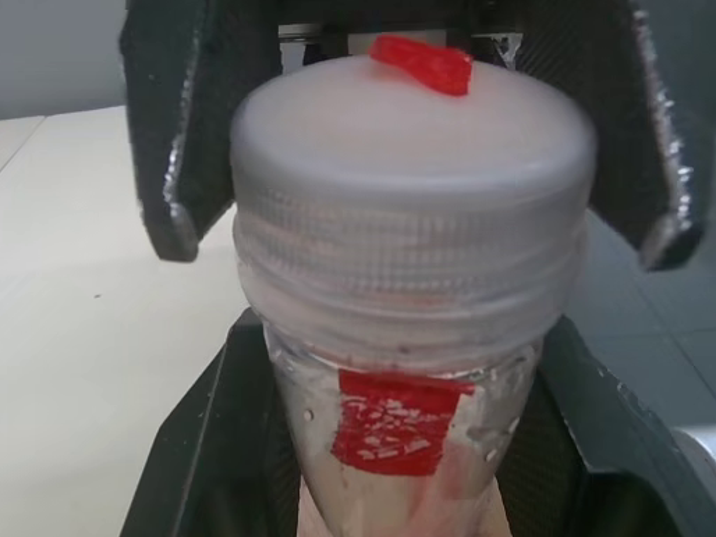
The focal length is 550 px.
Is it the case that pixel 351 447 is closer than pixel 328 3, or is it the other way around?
pixel 351 447

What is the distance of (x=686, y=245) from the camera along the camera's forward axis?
2.05 inches

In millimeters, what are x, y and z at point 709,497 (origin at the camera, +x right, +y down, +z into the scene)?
(35, 23, 56)

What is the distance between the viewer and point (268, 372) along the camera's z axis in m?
0.065

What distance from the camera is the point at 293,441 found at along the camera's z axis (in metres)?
0.066

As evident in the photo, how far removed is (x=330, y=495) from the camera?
0.066 metres

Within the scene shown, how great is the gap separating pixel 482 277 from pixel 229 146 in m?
0.033

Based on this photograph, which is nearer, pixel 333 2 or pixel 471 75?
pixel 471 75

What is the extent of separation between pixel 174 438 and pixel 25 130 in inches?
25.66

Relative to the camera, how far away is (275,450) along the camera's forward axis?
6.1 centimetres

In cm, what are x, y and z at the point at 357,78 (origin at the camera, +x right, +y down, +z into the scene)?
(0.0, -2.1, 6.0)

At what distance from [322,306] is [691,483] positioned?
4.1 cm

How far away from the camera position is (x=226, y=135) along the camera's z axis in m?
0.062

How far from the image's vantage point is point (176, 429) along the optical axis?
62 millimetres

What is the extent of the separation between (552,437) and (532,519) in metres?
0.012

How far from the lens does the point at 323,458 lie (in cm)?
6.2

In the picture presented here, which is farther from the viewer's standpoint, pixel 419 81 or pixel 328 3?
pixel 328 3

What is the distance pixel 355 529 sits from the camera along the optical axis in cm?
7.1

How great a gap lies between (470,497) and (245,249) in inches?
1.66

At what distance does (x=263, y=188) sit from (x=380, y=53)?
2.2cm

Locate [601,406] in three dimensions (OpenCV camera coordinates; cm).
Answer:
(2.7, 1.5, 6.2)
